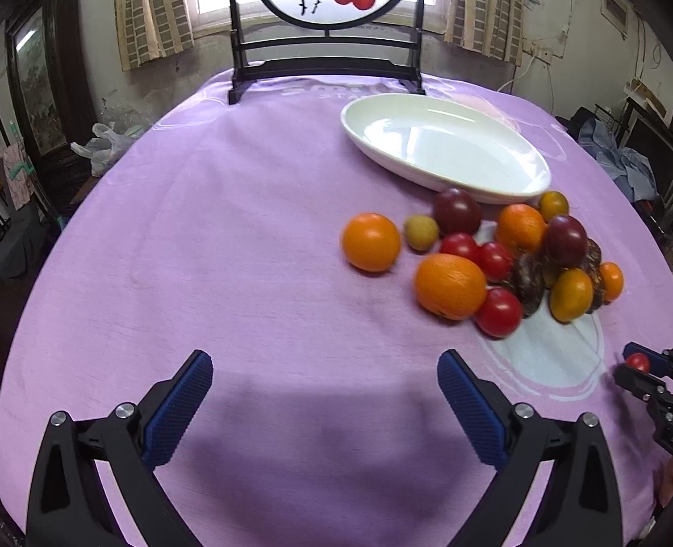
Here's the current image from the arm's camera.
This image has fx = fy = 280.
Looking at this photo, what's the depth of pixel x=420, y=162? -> approximately 261 mm
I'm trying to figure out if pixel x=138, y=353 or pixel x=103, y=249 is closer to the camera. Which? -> pixel x=138, y=353
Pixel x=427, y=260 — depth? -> approximately 150 mm
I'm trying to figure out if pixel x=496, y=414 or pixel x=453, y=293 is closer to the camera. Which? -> pixel x=496, y=414
